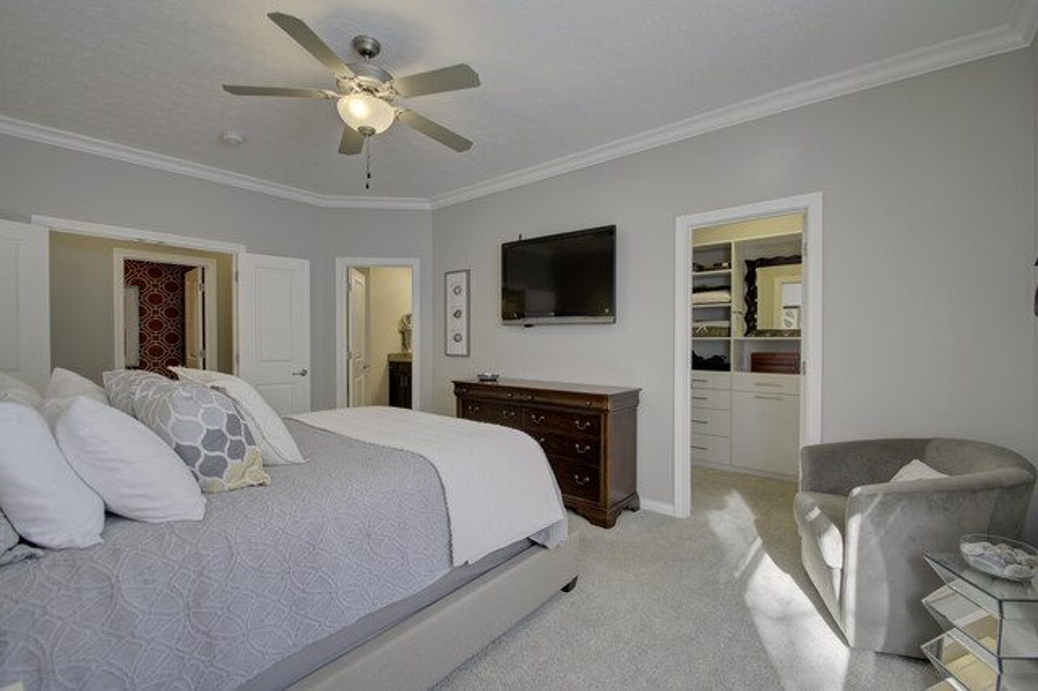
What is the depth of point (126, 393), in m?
1.69
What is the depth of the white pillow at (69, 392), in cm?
169.6
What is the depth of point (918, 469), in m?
2.03
